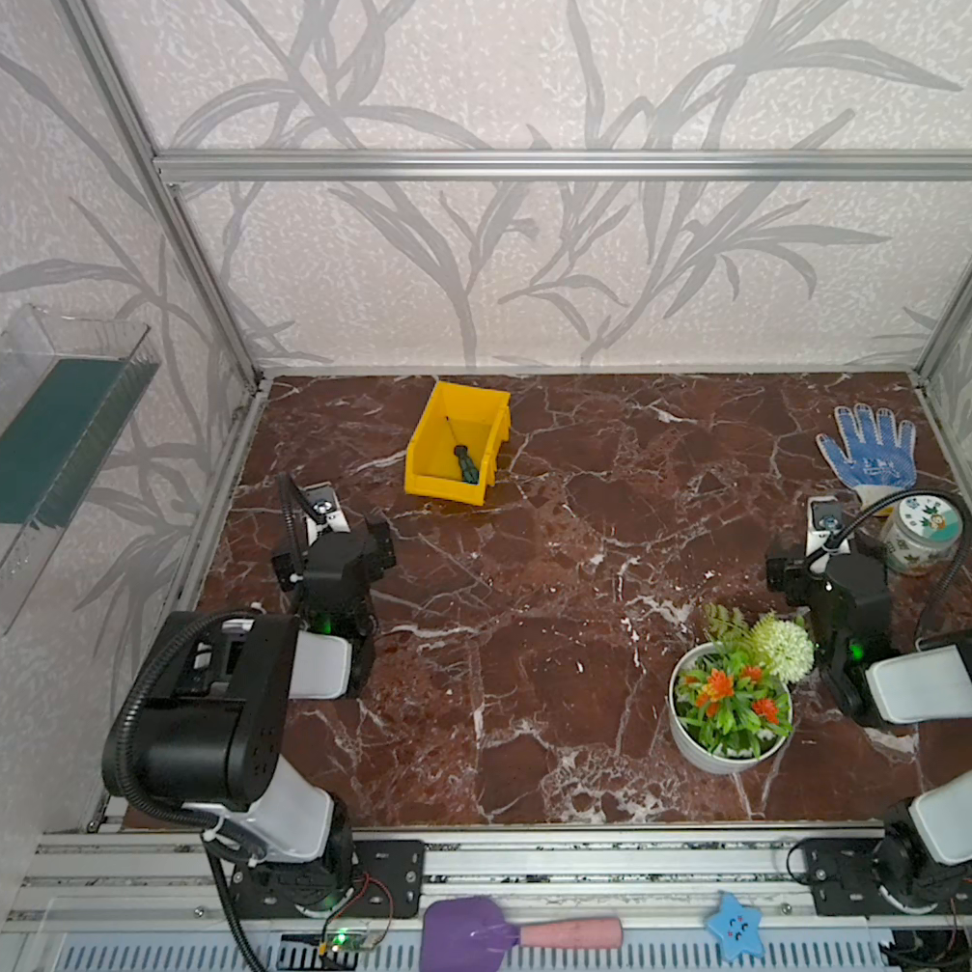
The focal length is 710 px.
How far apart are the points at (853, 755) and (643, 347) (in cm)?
69.9
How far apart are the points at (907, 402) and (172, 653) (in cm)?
115.2
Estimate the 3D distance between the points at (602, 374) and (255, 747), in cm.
89.2
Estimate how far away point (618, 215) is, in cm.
105.1
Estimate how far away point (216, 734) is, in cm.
45.9
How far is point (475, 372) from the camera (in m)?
1.275
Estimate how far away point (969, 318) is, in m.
1.149
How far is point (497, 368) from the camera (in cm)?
126.6
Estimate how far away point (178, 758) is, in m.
0.455
